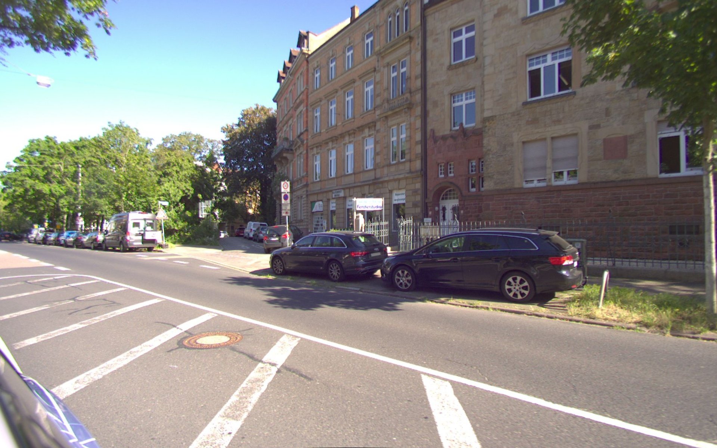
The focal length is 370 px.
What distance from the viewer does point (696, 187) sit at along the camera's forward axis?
12.1 metres

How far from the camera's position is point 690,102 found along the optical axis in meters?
6.66

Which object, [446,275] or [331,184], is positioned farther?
[331,184]

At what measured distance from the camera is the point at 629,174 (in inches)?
525

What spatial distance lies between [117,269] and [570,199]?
689 inches

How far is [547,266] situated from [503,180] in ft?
30.9

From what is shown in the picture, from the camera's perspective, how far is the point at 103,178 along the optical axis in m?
35.9

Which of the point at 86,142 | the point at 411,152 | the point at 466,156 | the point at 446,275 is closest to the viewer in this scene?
the point at 446,275

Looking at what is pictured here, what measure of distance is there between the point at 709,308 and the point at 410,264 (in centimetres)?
544

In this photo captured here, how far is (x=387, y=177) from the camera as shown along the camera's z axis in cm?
2306

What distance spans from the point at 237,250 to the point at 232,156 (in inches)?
1024

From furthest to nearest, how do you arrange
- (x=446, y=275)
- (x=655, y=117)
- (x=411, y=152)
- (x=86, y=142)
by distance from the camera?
1. (x=86, y=142)
2. (x=411, y=152)
3. (x=655, y=117)
4. (x=446, y=275)

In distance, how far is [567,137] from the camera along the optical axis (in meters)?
14.8

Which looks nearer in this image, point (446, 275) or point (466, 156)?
point (446, 275)

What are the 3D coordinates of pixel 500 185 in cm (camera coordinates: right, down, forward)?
(647, -159, 1629)

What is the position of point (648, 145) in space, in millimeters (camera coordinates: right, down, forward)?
(10279, -2626, 12970)

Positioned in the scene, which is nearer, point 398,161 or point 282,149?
point 398,161

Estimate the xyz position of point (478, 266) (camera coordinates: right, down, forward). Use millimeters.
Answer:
(2720, 925, 8066)

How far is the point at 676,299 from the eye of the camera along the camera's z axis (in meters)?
6.54

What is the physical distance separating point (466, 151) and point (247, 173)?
33734 millimetres

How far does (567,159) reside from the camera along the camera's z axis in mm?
14794

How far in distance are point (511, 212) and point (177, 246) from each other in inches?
940

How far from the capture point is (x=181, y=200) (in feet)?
148
